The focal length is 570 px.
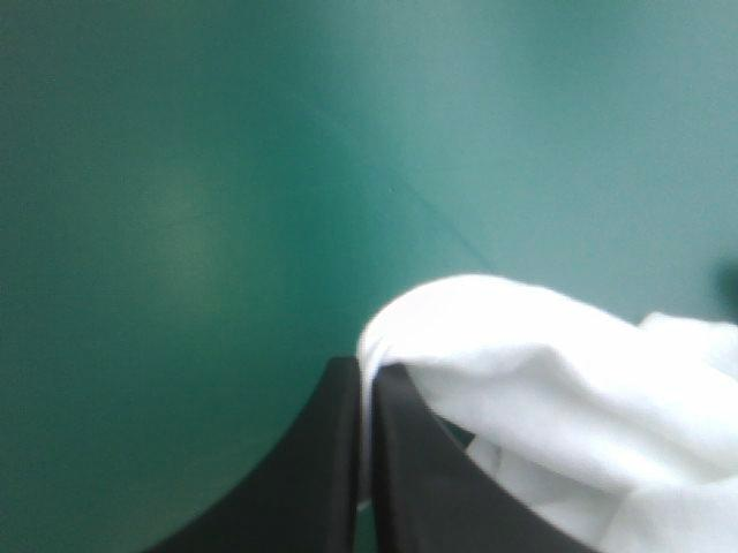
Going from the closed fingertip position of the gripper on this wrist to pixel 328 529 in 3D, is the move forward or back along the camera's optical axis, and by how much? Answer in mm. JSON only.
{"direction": "back", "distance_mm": 58}

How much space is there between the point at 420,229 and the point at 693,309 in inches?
3.62

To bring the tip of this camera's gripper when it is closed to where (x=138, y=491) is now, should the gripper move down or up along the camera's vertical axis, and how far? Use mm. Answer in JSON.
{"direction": "down", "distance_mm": 52}

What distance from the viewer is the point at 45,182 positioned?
25.4cm

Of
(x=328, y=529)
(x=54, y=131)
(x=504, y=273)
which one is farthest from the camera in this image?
(x=54, y=131)

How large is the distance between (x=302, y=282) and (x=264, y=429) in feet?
0.17

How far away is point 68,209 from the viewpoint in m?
0.25

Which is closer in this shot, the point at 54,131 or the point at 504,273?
the point at 504,273

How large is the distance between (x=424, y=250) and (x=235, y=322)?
0.07 m

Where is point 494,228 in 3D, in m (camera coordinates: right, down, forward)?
(0.046, -0.007, 0.204)

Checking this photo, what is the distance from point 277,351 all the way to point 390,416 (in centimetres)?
11.9

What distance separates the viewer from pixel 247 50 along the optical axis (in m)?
0.26

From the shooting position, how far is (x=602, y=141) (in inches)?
8.19

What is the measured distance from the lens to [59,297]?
0.23 metres

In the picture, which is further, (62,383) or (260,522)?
(62,383)

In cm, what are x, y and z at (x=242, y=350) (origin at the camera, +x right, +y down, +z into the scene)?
(-4.4, 3.7, 20.7)

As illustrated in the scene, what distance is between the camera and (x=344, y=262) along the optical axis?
8.32 inches

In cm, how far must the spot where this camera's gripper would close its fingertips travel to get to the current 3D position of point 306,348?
8.6

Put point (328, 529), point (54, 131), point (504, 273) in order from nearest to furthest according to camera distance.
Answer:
point (328, 529) < point (504, 273) < point (54, 131)

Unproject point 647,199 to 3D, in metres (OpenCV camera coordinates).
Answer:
(0.097, -0.017, 0.197)

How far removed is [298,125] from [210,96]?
4.6 cm

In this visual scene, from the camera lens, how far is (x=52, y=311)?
23.0cm

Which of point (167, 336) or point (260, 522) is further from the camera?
point (167, 336)

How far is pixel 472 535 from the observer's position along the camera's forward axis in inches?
2.40

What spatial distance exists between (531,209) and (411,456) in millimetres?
142

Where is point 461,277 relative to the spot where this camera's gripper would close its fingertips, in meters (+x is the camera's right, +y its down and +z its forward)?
(0.032, -0.021, 0.079)

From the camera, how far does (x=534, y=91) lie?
222 mm
